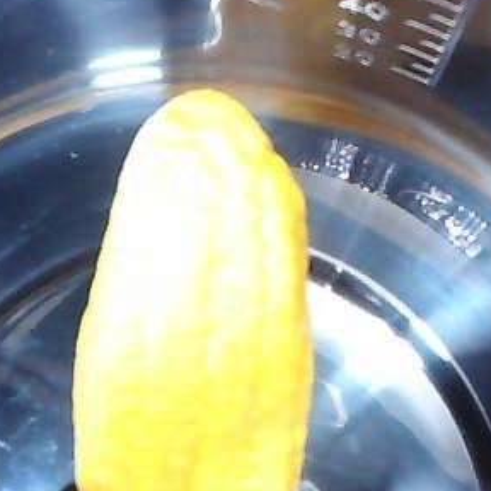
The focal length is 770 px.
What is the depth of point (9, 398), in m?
0.190
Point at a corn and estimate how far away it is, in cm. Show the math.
Location: (190, 410)
Edges: (74, 423), (305, 437)
Apparent size = √((305 - 74)² + (437 - 423)²) = 231 px
Actual size ≈ 3.8 cm
Distance = focal length × actual size / apparent size = 770 × 3.8 / 231 = 12.7 cm
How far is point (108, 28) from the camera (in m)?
0.131
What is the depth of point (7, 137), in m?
0.152
